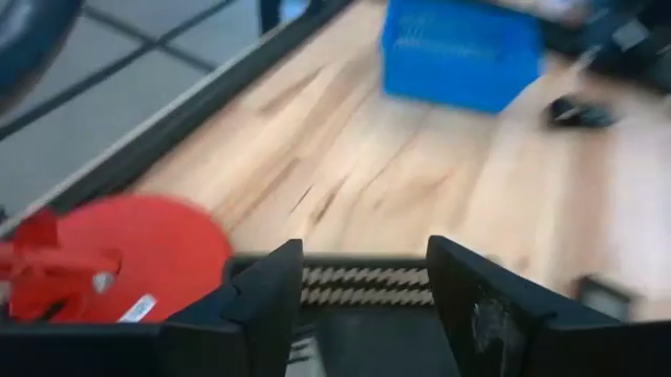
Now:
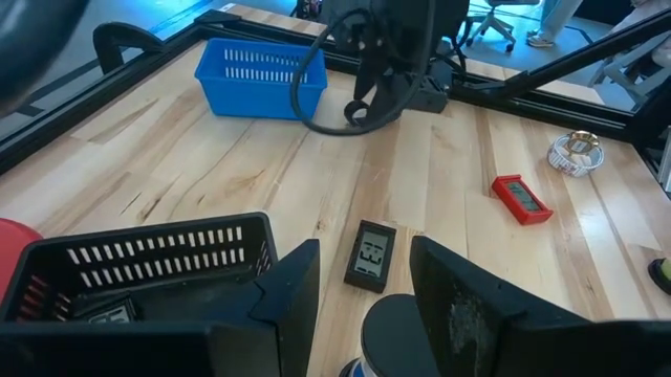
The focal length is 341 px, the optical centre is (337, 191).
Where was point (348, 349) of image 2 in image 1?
out of view
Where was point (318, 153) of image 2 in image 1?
[513, 160]
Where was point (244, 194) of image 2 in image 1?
[428, 204]
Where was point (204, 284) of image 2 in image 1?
[392, 324]
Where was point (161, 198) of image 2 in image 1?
[335, 196]
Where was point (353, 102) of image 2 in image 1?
[566, 98]
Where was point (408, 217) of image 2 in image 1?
[645, 280]
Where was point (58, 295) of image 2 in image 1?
hidden
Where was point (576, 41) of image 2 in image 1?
out of view
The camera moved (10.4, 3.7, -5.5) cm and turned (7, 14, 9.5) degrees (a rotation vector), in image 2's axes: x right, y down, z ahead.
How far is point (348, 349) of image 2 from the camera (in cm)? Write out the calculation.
Same point in image 1: out of view, so can't triangulate
Depth by eye ≈ 25.2 cm
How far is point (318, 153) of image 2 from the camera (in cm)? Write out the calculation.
Same point in image 1: (513, 160)
Lens distortion: small
Corrected for the turn = (513, 160) rotated by (-7, -14, -9.5) degrees = (414, 183)
Shift in x = 414 - 318 = 96 px
Pixels from centre = 414 - 337 = 77 px
Depth = (focal length × move right - pixels from centre × move ahead) / shift = (341 × 10.4 - 77 × (-5.5)) / 96 = (3546.4 - (-423.5)) / 96 = 3969.9 / 96 = 41.4 cm
